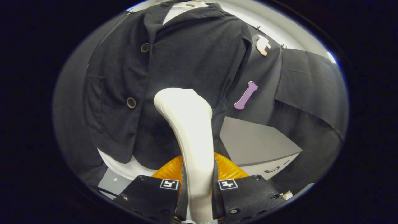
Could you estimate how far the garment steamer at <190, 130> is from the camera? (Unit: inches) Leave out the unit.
4.5

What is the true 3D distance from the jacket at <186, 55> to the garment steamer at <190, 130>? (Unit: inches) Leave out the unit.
5.9

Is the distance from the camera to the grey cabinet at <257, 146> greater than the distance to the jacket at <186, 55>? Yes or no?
yes

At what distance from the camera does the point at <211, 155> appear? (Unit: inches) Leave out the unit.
4.3

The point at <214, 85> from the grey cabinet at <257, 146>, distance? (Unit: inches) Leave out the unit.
10.4

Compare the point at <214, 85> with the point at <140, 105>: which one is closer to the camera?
point at <140, 105>

